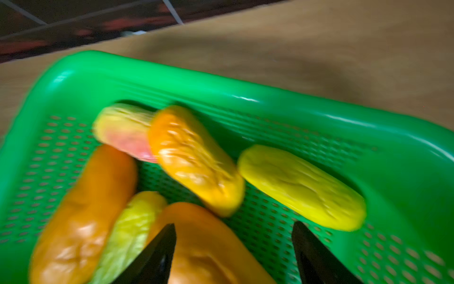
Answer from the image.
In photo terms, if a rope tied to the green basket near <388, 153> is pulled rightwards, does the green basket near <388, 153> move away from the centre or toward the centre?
away from the centre
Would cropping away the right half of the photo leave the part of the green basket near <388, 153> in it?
no
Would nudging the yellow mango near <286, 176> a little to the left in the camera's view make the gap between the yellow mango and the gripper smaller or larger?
smaller
